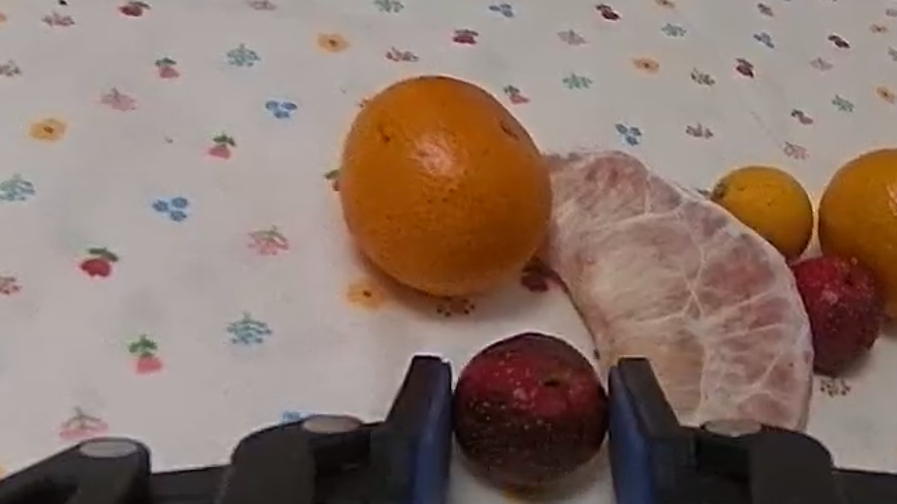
Suppose the peeled citrus segment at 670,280 and the dark red fruit at 527,398 swapped spots. In the image, which side of the peeled citrus segment would the dark red fruit at 527,398 then be on: right or left?
[a] right [b] left
a
Which has fewer pixel columns between it and the image's left edge: the large round orange at 443,182 or the peeled citrus segment?
[a] the large round orange [b] the peeled citrus segment
a
If a gradient fades the image to black at its top edge, which of the large round orange at 443,182 or the dark red fruit at 527,398 would be dimmed more?
[a] the dark red fruit [b] the large round orange
b
